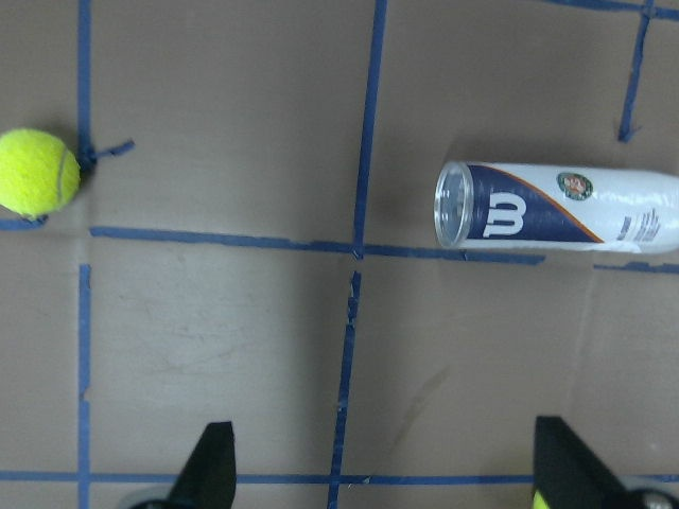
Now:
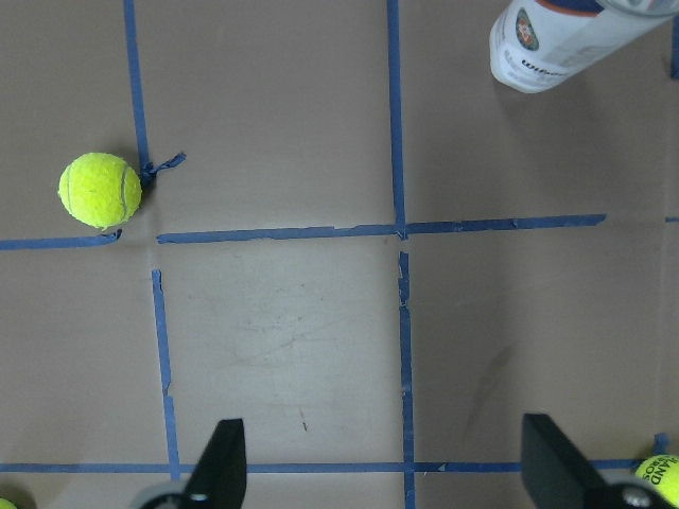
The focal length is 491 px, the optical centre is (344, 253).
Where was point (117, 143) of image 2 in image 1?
[53, 120]
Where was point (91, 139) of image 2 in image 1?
[23, 110]
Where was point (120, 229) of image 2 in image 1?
[46, 216]
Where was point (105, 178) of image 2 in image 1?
[40, 163]
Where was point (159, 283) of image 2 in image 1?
[87, 279]
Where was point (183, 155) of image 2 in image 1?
[131, 143]
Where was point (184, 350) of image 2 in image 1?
[108, 353]
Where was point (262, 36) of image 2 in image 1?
[236, 27]
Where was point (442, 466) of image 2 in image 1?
[367, 478]
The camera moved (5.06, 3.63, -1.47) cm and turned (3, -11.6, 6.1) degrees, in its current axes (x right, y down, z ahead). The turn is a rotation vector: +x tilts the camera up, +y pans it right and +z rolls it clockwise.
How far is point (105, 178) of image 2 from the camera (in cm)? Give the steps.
Same point in image 1: (40, 163)
Lens distortion: small
With the camera's turn undone = (40, 163) rotated by (-3, 11.6, -6.1) degrees = (159, 221)
Parallax in x = 159 - 105 = 54 px
Pixels from centre = 159 - 344 = -185 px
Depth = (focal length * move right - pixels from centre * move ahead) / parallax = (491 * 5.06 - (-185) * (-1.47)) / 54 = (2484.46 - 271.95) / 54 = 2212.51 / 54 = 41.0 cm
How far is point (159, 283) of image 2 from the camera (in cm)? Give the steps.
Same point in image 1: (87, 279)
Lens distortion: small
With the camera's turn undone = (87, 279) rotated by (-3, 11.6, -6.1) degrees = (207, 322)
Parallax in x = 207 - 159 = 48 px
Pixels from centre = 207 - 344 = -137 px
Depth = (focal length * move right - pixels from centre * move ahead) / parallax = (491 * 5.06 - (-137) * (-1.47)) / 48 = (2484.46 - 201.39) / 48 = 2283.07 / 48 = 47.6 cm
